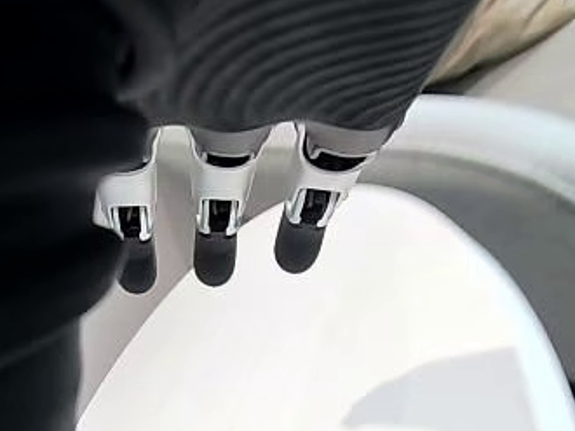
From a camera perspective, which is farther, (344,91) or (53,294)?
(344,91)

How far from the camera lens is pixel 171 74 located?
7.0 centimetres

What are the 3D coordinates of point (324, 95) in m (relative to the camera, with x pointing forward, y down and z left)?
(0.088, -0.018, -0.005)

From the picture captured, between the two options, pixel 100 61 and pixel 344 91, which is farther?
pixel 344 91

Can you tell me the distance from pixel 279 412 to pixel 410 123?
221 millimetres

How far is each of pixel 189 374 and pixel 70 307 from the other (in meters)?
0.38

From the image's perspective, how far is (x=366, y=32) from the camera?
7.5cm

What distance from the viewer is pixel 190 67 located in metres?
0.07

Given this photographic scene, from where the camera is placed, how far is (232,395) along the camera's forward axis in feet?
1.16

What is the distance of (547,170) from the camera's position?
0.36 meters

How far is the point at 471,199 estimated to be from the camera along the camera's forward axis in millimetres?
374

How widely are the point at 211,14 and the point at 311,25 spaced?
0.042 ft

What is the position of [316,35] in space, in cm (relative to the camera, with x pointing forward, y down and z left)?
(7.3, -2.2, -0.3)

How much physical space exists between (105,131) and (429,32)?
0.05 meters

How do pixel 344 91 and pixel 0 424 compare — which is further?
pixel 344 91

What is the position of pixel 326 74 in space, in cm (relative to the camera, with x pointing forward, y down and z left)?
(8.2, -1.9, -0.5)

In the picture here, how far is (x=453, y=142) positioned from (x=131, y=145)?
13.90 inches

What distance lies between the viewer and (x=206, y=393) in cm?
37.6

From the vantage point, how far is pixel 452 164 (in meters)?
0.38

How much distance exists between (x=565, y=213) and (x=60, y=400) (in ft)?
1.17

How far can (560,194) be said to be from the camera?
0.36 meters
